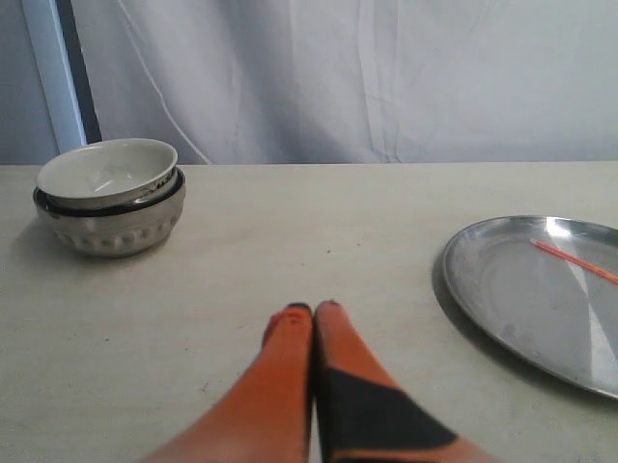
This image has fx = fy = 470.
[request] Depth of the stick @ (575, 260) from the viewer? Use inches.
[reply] 19.0
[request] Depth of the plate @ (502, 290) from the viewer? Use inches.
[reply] 17.3
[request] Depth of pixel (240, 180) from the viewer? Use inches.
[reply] 25.4
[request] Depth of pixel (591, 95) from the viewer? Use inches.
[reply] 28.6
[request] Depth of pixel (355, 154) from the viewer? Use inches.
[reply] 29.7
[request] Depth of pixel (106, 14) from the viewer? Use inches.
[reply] 25.4
